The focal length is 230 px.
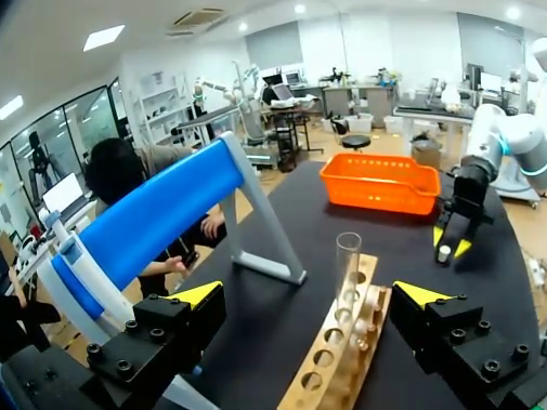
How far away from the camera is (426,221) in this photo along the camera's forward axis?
443mm

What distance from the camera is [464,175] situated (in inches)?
11.39

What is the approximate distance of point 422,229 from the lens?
42.4 centimetres

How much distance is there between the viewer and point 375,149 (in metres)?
2.744

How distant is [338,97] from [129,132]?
4522 millimetres

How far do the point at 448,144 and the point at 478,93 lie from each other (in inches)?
97.45

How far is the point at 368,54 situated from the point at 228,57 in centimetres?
349.3

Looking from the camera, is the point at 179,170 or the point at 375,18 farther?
the point at 375,18

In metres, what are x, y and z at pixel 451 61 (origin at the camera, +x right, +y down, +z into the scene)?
(3.492, -2.993, 2.929)

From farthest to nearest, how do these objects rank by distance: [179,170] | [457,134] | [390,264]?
[457,134], [390,264], [179,170]

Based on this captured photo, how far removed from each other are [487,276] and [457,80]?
16.908ft

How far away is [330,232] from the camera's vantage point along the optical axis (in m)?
0.494

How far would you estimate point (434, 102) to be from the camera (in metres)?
1.575

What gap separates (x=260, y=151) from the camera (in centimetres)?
271.0

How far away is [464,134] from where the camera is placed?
4.135 feet

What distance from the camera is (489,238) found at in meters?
0.334

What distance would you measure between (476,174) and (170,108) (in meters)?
5.066

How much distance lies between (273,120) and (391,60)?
3.065 metres

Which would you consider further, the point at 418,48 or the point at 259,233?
the point at 418,48

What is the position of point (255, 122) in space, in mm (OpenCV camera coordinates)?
(-256, -1051, 2825)

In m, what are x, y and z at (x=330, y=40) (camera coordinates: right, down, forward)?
(1.180, -3.793, 4.175)

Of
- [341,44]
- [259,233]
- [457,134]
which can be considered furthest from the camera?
[341,44]

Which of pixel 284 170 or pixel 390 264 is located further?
pixel 284 170
